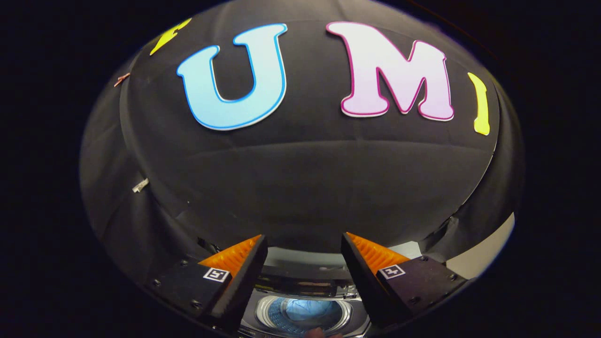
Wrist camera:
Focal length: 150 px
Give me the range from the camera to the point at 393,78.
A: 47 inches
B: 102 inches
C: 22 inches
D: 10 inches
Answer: D
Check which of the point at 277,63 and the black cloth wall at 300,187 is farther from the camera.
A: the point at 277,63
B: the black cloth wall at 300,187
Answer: B
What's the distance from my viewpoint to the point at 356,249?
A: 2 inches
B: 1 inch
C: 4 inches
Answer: C
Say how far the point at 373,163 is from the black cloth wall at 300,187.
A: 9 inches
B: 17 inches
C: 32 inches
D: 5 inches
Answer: A
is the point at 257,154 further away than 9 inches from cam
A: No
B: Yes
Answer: B
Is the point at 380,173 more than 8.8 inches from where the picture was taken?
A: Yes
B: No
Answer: A
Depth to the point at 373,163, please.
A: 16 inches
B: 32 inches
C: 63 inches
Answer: A
